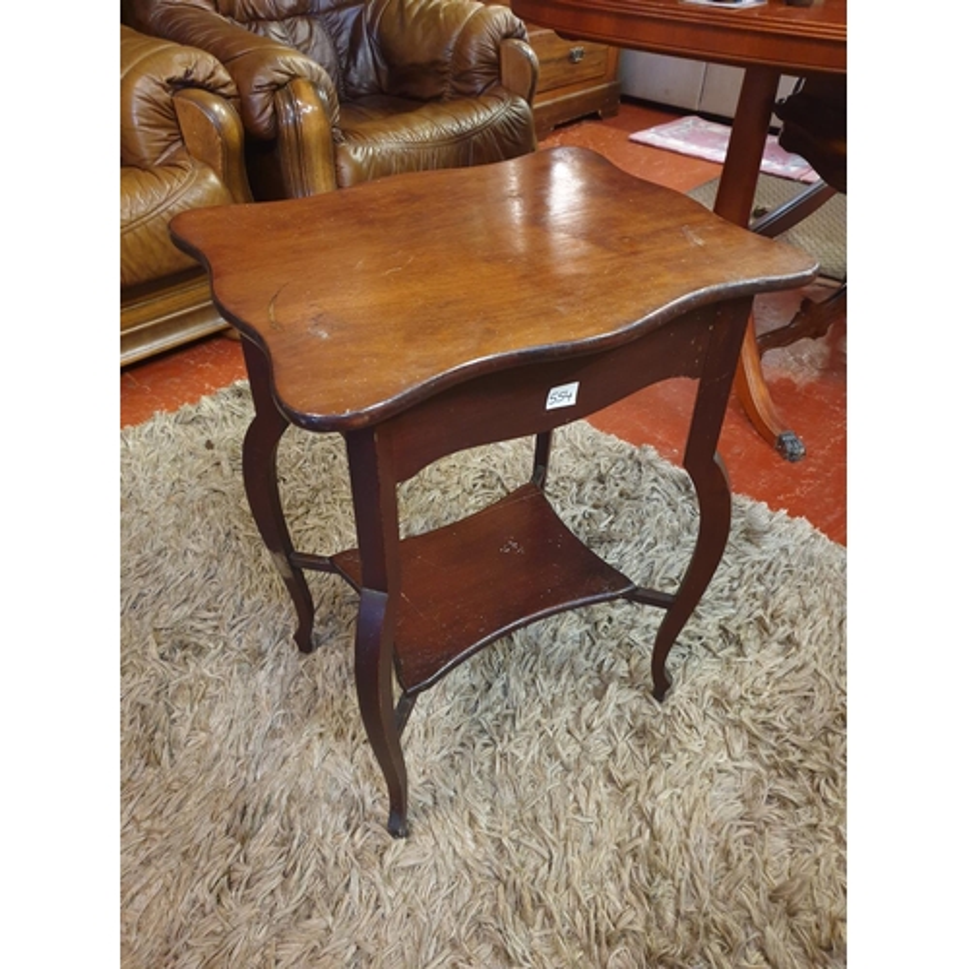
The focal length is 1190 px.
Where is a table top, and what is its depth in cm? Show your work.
Location: (468, 276)
Endpoints: (218, 305), (799, 252)
Size in pixels = √((799 - 218)² + (305 - 252)²) = 583 px
True size ≈ 69.5 cm
Depth = focal length × true size / size in pixels = 1190 × 69.5 / 583 = 141.9 cm
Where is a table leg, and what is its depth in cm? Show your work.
Location: (378, 615)
Endpoints: (367, 433), (394, 836)
Size in pixels = √((394 - 367)² + (836 - 433)²) = 404 px
True size ≈ 47.2 cm
Depth = focal length × true size / size in pixels = 1190 × 47.2 / 404 = 139.0 cm
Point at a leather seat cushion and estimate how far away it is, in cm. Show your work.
Location: (427, 134)
Endpoints: (336, 146), (530, 125)
Size in pixels = √((530 - 336)² + (146 - 125)²) = 195 px
True size ≈ 45.0 cm
Depth = focal length × true size / size in pixels = 1190 × 45.0 / 195 = 274.6 cm
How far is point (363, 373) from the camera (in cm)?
126.5
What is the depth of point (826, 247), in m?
3.058
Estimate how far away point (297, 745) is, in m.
1.693
